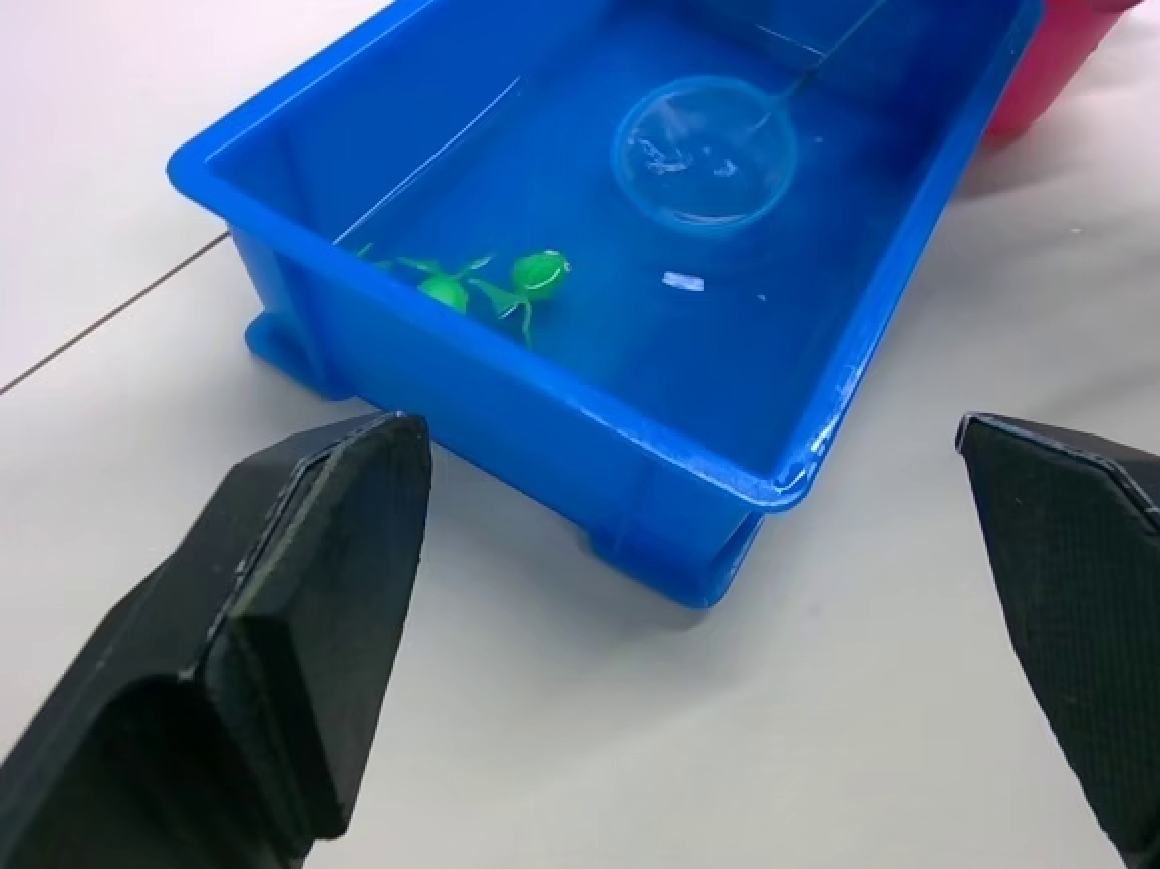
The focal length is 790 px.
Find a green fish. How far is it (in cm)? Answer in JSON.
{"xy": [536, 275], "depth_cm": 27.8}
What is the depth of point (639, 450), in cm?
19.2
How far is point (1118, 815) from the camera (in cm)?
6.9
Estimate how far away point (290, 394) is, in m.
0.27
